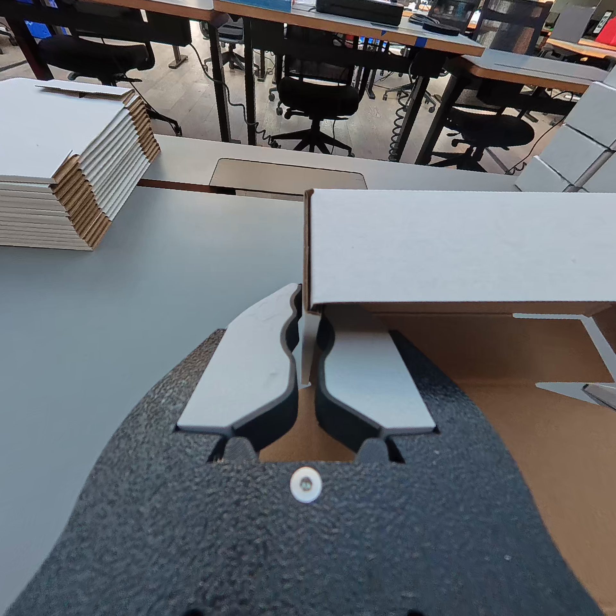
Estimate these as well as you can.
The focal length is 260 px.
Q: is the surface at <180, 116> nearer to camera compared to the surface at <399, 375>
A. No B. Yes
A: A
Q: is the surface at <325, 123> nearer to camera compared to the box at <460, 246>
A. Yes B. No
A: B
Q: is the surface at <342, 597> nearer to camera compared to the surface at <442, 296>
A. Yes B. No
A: A
